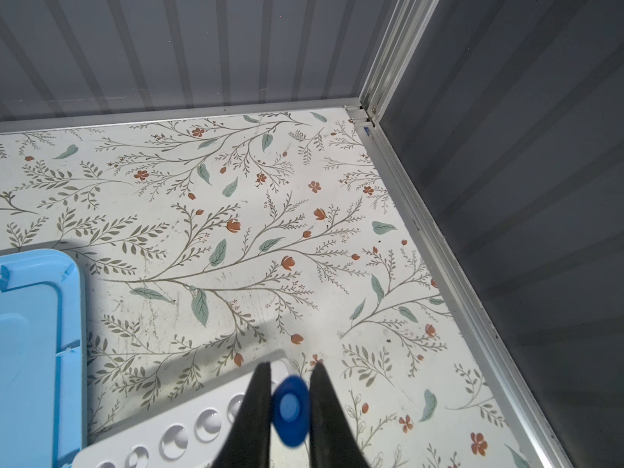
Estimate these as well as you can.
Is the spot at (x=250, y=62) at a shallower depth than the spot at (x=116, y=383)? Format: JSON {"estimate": false}
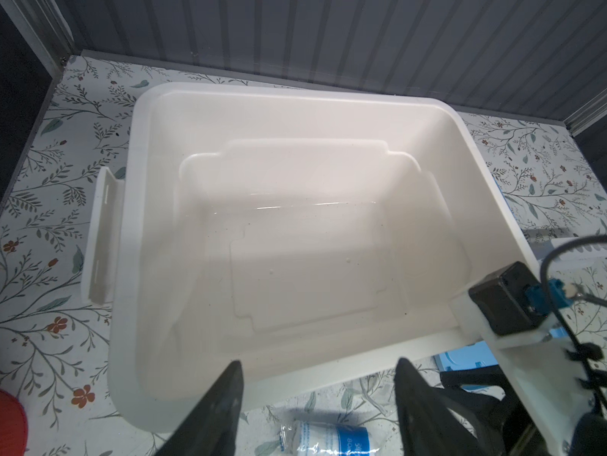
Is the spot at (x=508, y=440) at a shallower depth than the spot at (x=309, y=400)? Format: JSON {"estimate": true}
